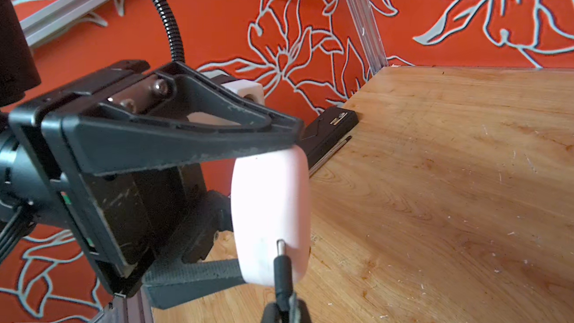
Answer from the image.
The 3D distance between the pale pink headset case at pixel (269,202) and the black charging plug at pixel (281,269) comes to 2.2 centimeters.
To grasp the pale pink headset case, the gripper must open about 3.0 centimeters.
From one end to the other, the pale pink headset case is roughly 4.9 centimeters.
